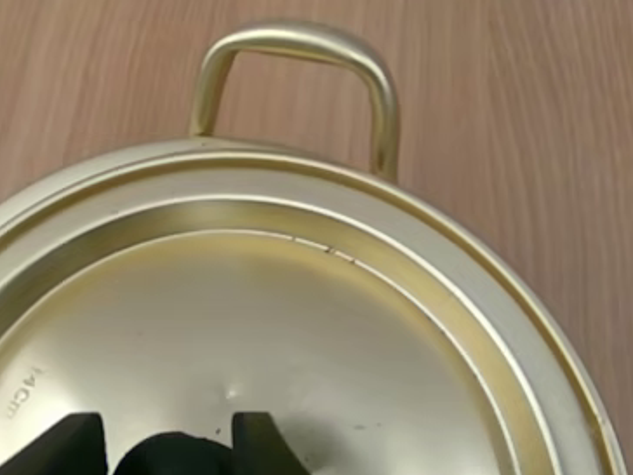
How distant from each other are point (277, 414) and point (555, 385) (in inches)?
2.37

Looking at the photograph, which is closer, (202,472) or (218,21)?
(202,472)

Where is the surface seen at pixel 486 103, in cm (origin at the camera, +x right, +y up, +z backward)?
(6.3, 5.0, -26.6)

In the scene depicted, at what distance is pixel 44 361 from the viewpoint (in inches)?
6.02

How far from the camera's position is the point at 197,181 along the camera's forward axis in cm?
16.3

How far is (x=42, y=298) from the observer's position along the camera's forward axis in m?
0.16

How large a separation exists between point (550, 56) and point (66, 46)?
193mm

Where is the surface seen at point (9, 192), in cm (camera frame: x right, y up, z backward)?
(-11.8, 1.8, -24.9)

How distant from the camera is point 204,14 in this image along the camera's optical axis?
0.28 metres

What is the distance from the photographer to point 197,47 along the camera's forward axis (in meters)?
0.28

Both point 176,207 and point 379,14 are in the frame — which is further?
point 379,14

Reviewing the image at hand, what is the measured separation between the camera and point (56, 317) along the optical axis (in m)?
0.16

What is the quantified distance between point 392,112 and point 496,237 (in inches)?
3.71

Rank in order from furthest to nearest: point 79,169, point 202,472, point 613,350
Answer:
point 613,350
point 79,169
point 202,472

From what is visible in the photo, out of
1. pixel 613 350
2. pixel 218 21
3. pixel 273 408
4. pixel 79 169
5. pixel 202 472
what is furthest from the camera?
pixel 218 21

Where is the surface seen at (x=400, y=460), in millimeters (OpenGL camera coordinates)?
(18, -48, -147)

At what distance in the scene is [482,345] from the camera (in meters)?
0.16

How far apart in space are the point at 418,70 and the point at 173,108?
9.7cm

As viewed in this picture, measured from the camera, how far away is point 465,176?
10.02 inches

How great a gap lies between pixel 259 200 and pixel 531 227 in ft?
0.40

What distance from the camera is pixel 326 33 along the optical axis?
6.33 inches

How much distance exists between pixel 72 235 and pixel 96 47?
143 millimetres
